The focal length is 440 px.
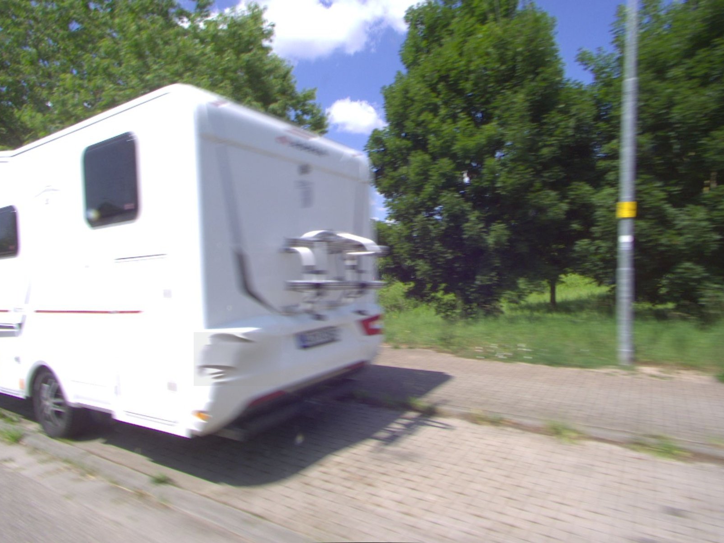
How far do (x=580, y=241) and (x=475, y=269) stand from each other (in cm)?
309

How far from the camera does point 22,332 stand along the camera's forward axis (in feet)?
14.3

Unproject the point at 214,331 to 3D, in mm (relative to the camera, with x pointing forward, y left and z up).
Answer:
(2981, 990, -385)

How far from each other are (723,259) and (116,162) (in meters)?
12.5

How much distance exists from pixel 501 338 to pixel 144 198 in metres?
5.43

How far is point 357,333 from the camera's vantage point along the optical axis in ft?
14.1

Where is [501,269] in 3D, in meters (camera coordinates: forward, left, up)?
(12.03, -3.79, 0.04)

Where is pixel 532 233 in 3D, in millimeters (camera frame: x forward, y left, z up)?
(11846, -4546, 982)

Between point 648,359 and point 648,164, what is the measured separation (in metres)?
6.18

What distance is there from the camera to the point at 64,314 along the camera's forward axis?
3932 mm

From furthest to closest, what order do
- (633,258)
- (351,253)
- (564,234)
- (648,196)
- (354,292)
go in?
(564,234), (633,258), (648,196), (354,292), (351,253)

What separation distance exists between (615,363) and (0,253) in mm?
7495

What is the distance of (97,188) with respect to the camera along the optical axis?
12.1 ft

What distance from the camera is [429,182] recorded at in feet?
38.6

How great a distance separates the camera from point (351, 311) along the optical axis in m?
4.23

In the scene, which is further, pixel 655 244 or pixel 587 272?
pixel 587 272

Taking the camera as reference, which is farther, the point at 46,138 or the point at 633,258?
the point at 633,258

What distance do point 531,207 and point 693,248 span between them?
347 centimetres

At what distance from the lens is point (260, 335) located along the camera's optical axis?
3.22 meters

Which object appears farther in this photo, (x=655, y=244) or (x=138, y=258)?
(x=655, y=244)

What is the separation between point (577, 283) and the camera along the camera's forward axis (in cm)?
4217

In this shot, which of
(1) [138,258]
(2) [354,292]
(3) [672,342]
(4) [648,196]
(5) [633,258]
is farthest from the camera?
(5) [633,258]

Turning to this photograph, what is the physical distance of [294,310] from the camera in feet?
11.8
